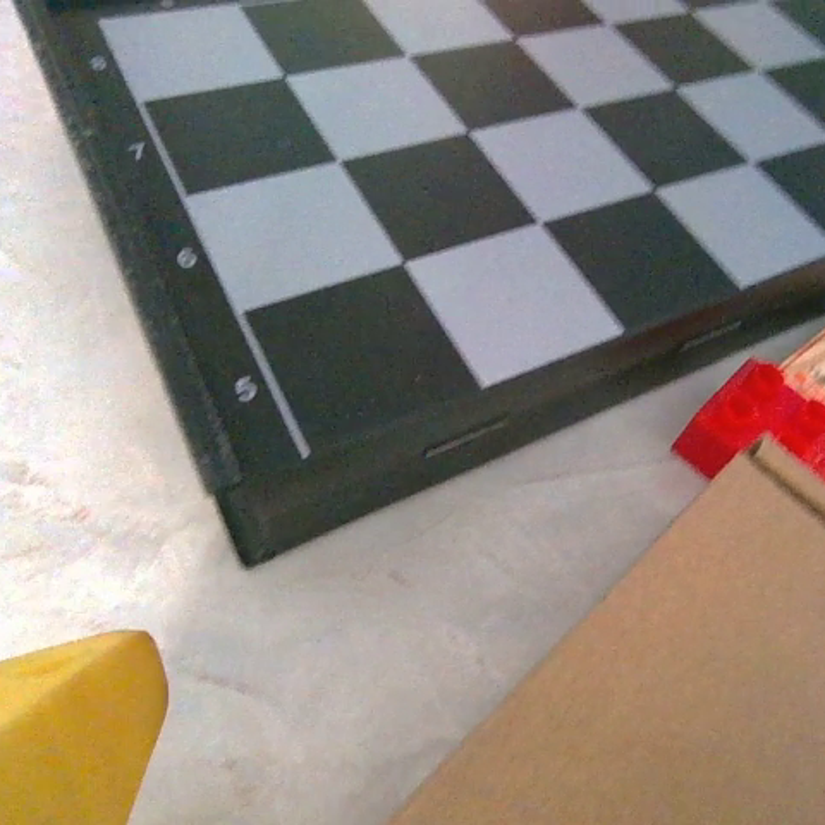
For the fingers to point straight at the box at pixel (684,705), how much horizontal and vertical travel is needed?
Right 1.3 in, down 0.9 in.
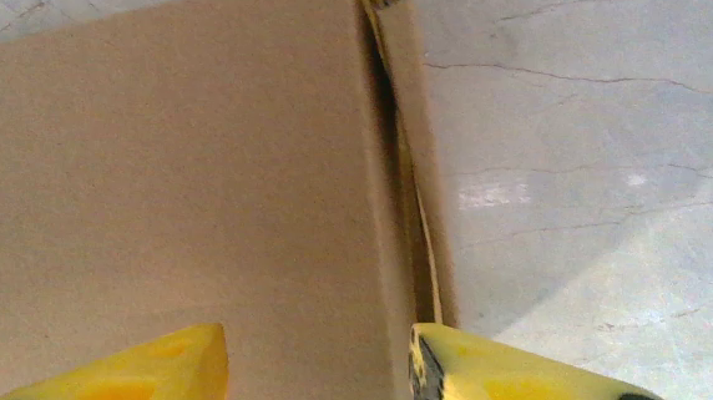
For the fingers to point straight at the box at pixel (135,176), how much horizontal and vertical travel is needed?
Left 1.7 in, up 0.7 in.
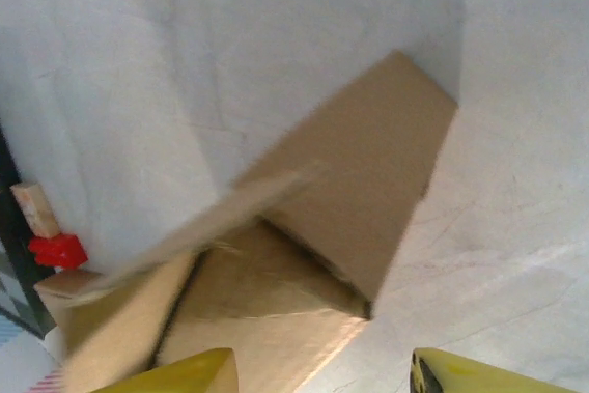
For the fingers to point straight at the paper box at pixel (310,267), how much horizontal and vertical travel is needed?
Left 0.1 in, up 0.6 in.
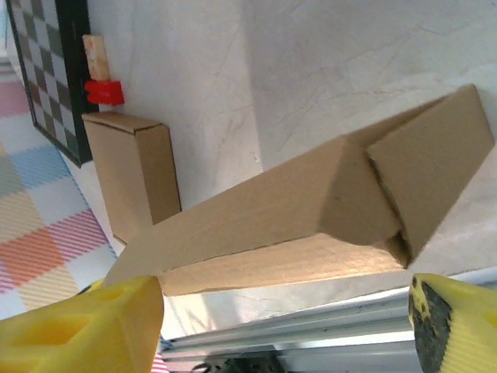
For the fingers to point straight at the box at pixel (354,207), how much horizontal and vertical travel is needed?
Right 0.9 in, up 0.5 in.
